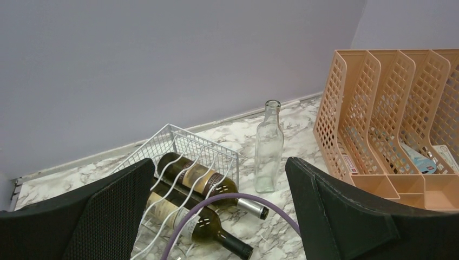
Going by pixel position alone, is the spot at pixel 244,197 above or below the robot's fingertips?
below
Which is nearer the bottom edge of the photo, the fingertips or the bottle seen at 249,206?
the bottle seen at 249,206
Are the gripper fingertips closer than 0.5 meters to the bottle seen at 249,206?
yes
